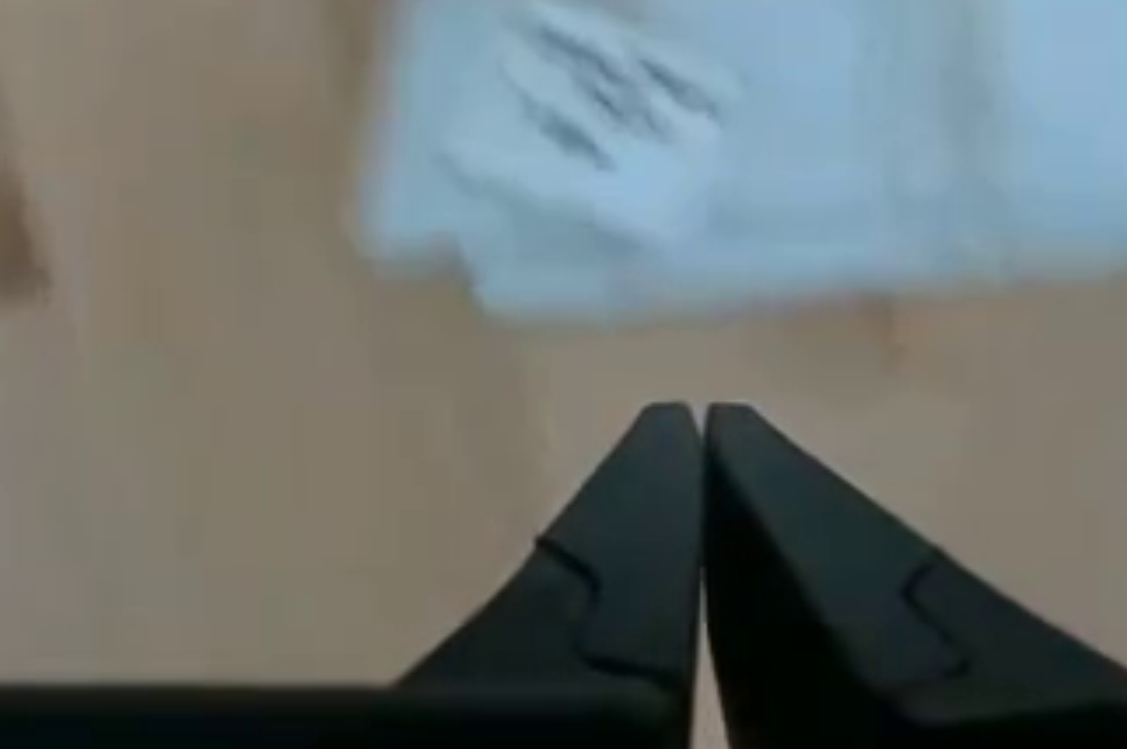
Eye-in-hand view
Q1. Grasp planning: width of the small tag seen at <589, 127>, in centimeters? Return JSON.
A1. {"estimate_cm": 4.9}

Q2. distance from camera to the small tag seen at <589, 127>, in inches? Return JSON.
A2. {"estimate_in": 8.7}

